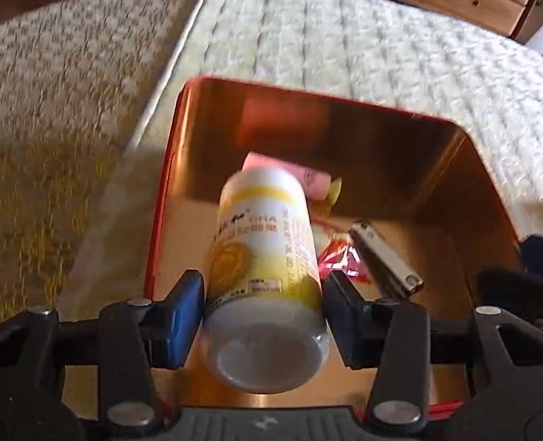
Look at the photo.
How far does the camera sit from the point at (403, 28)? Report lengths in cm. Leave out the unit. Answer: 49.7
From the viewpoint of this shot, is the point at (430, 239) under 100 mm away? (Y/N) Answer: N
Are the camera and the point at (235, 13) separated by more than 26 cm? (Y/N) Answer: Y
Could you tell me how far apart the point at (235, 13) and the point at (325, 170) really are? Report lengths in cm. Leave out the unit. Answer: 23.1
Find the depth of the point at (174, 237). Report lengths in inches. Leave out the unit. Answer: 9.7
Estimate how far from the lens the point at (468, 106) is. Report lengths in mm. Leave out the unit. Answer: 419
